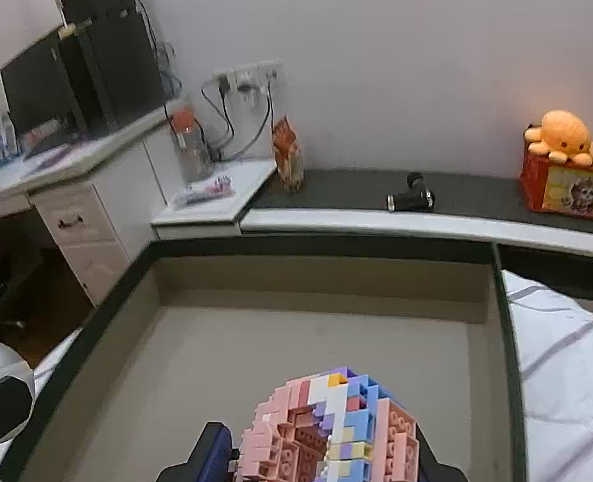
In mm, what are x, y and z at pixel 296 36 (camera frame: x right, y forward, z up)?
(-3, 1109, 638)

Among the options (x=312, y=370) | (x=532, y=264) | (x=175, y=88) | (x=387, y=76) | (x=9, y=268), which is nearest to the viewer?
(x=312, y=370)

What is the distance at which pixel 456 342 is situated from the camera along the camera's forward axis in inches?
9.76

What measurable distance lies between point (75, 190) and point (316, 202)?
676mm

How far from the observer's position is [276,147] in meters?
1.135

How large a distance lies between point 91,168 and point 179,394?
90.6 centimetres

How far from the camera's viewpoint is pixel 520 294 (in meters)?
0.277

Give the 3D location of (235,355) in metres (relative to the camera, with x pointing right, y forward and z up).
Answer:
(-0.044, 0.273, -0.081)

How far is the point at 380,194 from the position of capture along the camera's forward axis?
1110 mm

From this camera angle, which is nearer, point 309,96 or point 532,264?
point 532,264

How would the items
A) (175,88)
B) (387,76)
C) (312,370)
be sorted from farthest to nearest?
(175,88) → (387,76) → (312,370)

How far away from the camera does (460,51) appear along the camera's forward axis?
98.2cm

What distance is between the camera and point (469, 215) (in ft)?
3.135

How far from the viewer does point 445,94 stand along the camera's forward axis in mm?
1066

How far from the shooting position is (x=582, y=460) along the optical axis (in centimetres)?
15.5

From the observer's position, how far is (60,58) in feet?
3.138

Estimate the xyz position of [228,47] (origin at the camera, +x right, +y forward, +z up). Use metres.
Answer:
(-0.221, 1.184, 0.648)

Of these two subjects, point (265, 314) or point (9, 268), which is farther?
point (9, 268)

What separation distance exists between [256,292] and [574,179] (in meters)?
0.946

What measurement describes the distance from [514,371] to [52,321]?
76.78 inches

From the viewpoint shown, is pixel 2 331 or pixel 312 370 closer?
pixel 312 370

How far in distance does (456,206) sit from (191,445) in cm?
95.5

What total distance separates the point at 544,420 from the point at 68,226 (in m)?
1.219
